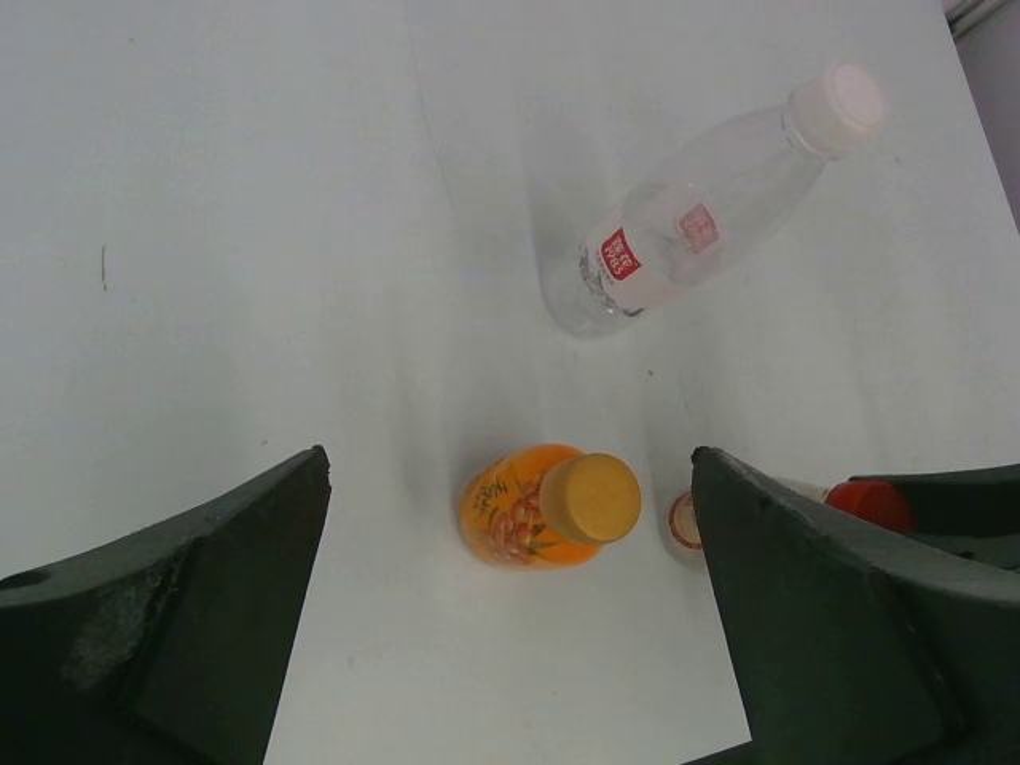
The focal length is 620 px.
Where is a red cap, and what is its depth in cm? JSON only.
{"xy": [877, 502], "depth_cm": 29.3}
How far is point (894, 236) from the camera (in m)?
0.59
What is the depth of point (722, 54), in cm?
56.9
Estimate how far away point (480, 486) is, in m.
0.34
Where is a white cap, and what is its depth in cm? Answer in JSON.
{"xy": [837, 110], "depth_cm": 23.5}
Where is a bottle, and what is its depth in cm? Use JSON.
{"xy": [724, 192], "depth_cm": 28.2}
